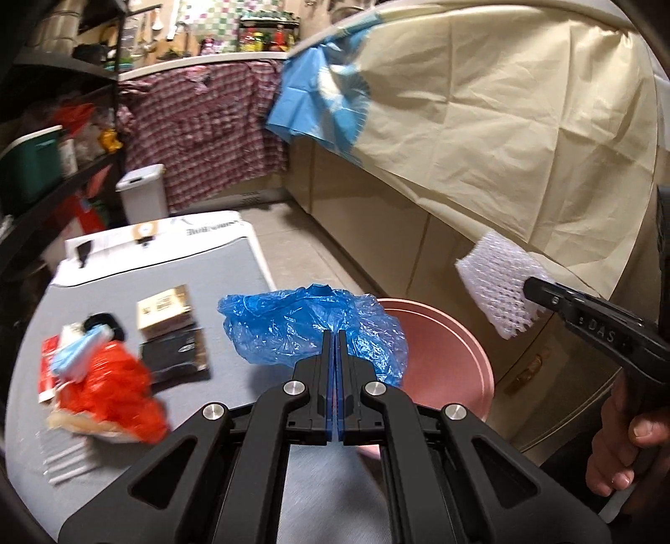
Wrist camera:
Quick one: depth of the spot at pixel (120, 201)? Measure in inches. 31 inches.
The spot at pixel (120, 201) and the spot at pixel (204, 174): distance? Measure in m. 0.43 meters.
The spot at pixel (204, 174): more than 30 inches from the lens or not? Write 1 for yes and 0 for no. 1
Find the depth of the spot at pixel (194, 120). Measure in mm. 883 millimeters.
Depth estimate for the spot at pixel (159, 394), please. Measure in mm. 193 millimeters.
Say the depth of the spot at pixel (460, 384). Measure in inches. 13 inches.
